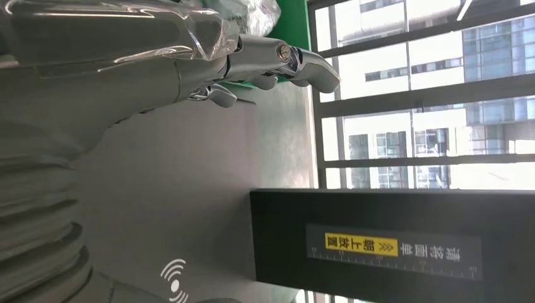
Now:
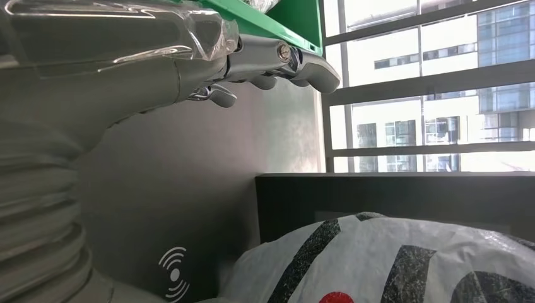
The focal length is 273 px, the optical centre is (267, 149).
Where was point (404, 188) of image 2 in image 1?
[388, 203]
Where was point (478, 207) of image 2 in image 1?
[455, 221]
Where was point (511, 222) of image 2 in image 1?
[484, 234]
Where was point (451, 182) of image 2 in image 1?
[430, 197]
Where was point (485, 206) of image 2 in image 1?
[461, 220]
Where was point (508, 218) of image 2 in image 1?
[482, 231]
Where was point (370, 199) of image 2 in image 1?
[357, 213]
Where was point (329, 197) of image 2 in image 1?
[320, 211]
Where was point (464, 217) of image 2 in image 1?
[443, 230]
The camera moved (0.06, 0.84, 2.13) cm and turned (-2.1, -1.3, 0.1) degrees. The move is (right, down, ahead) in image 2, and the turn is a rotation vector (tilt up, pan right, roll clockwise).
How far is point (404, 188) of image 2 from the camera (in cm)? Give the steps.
In image 1: (388, 203)
Lens distortion: small
With the camera's turn undone = (388, 203) rotated by (2.1, 1.3, -0.1) degrees = (395, 193)
Parallax in x = 395 - 404 = -9 px, too small to triangulate
Depth ~ 28.9 cm
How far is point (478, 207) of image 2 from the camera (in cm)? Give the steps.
In image 1: (455, 221)
Lens distortion: small
With the camera's turn undone = (455, 221) rotated by (2.1, 1.3, -0.1) degrees = (463, 211)
Parallax in x = 463 - 478 = -15 px
Pixels from centre = 463 - 267 = 196 px
Depth = (focal length * move right - pixels from centre * move ahead) / parallax = (273 * 0.06 - 196 * 2.13) / (-15) = (16.38 - 417.48) / (-15) = -401.1 / (-15) = 26.7 cm
